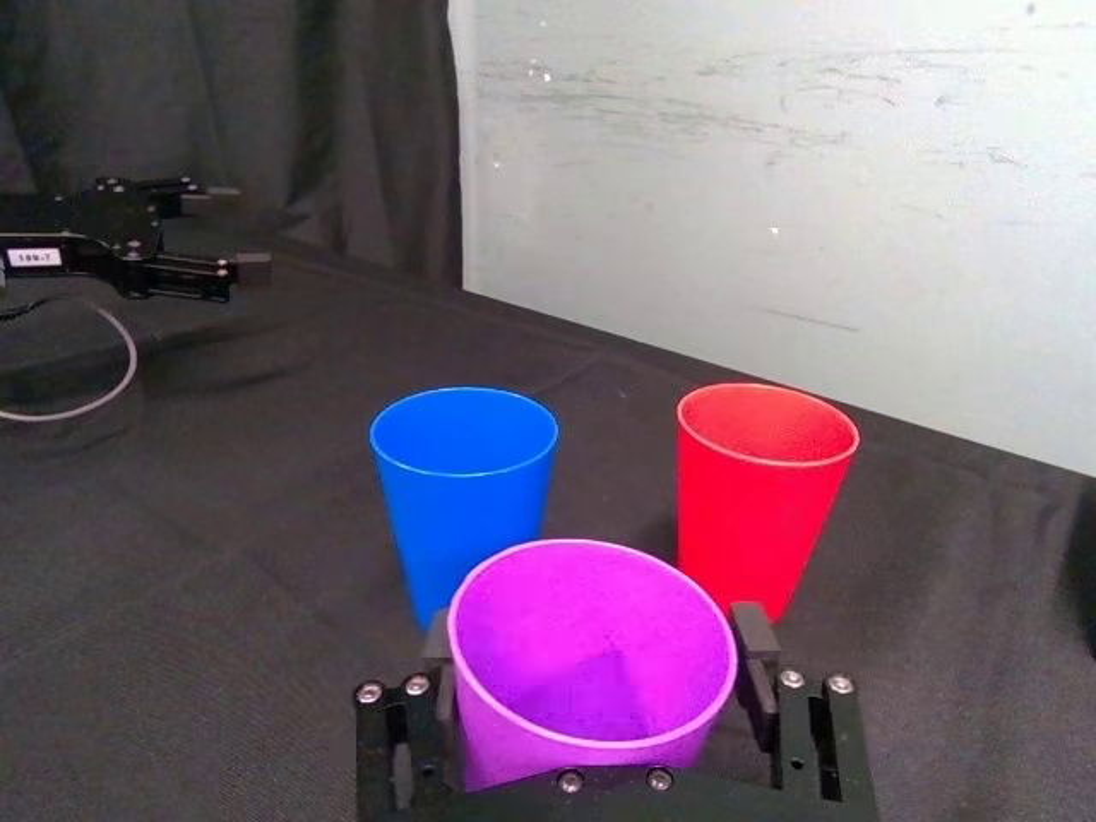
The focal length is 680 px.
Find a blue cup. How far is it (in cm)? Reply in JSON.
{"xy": [466, 454], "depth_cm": 26.8}
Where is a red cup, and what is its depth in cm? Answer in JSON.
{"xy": [750, 531], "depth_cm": 23.3}
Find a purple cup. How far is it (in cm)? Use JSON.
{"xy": [595, 658], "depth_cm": 18.5}
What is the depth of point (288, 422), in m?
0.396
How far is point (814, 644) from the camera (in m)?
0.258
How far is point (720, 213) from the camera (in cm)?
75.1
